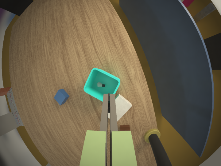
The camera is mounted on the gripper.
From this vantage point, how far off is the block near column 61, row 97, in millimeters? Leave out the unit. 387
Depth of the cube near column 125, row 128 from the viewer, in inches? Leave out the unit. 15
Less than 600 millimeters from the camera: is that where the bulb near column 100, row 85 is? Yes.
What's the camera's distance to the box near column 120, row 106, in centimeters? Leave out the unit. 36
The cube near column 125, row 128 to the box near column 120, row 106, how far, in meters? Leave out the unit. 0.11
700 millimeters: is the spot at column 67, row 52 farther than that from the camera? No.
